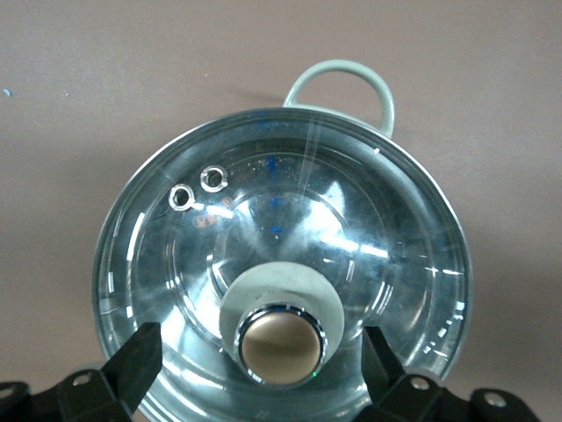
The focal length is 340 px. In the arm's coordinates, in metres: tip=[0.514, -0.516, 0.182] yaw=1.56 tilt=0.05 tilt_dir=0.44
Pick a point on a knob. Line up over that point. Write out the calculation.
Knob: pixel (281, 346)
Spot straight below the gripper: (262, 343)
Offset right in the picture ≈ 0.009 m
Offset up in the picture ≈ -0.001 m
Picture right, in the arm's axes = (cos(yaw), sin(yaw)) = (cos(1.56), sin(1.56)) = (0.011, 1.000)
Picture up, in the arm's axes = (-sin(yaw), cos(yaw)) = (-1.000, 0.011)
Move = offset right · picture right + offset up · picture up = 0.009 · (0.011, 1.000) + (-0.001) · (-1.000, 0.011) = (0.001, 0.009) m
Target = tip + move = (0.514, -0.516) + (0.001, 0.009) = (0.515, -0.507) m
Distance to move = √(0.001² + 0.009²) = 0.009 m
Already lined up (within 0.02 m)? 0.009 < 0.02, so yes
